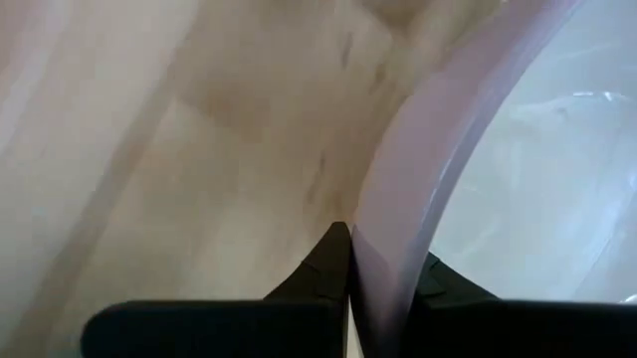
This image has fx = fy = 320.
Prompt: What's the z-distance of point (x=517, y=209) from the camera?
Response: 16.8 centimeters

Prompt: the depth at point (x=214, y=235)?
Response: 16.2 centimeters

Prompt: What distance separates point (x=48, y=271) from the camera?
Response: 14.5 centimeters

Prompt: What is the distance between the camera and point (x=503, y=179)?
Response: 16.0 centimeters

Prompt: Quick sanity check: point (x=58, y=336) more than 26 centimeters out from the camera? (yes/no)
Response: no

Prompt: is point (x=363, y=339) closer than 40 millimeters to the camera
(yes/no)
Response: no

